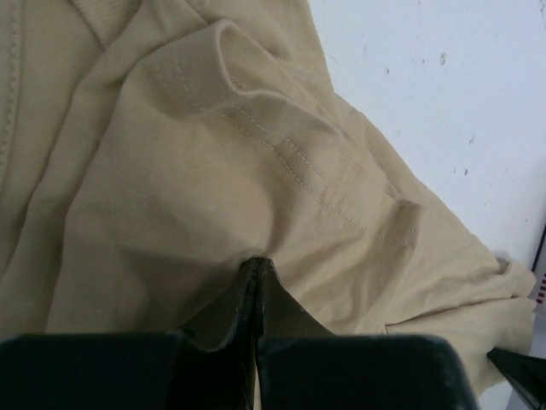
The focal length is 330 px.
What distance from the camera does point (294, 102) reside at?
0.444ft

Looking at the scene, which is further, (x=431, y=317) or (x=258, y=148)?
(x=431, y=317)

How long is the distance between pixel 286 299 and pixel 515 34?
0.350 meters

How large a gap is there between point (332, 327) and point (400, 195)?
0.092 m

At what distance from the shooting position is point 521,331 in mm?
454

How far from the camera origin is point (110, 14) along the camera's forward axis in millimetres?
99

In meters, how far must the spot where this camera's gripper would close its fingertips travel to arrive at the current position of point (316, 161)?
0.053

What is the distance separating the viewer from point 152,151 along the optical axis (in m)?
0.106

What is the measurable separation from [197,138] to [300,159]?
5.0cm

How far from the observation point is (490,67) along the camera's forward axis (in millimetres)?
281

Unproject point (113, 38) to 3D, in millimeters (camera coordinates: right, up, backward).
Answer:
(-51, 52, -102)

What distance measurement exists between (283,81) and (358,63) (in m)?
0.060

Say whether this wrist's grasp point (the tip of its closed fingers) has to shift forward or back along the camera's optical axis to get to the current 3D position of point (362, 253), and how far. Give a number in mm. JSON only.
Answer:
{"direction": "forward", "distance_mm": 48}

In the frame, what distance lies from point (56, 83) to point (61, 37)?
0.51 inches

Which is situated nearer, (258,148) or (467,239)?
(258,148)

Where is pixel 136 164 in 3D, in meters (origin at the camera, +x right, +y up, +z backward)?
(-0.045, 0.014, -0.104)

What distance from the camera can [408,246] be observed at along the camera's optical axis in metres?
0.210

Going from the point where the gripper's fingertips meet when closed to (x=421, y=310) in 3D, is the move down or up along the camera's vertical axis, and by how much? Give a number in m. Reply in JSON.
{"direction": "down", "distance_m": 0.062}

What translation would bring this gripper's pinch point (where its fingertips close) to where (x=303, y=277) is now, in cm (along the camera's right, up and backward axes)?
(2.1, -1.0, -1.8)

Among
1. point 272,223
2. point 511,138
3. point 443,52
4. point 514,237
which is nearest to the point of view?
point 272,223

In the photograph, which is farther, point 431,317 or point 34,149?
point 431,317

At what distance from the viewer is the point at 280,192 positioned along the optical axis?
149 millimetres

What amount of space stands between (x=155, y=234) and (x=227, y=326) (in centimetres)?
4.8

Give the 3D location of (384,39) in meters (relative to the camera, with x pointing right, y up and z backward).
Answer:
(0.059, 0.093, -0.183)

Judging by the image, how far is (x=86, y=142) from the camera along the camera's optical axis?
10.1cm

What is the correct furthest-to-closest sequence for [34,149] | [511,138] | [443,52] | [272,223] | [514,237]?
[514,237] → [511,138] → [443,52] → [272,223] → [34,149]

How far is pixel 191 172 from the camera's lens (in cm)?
11.6
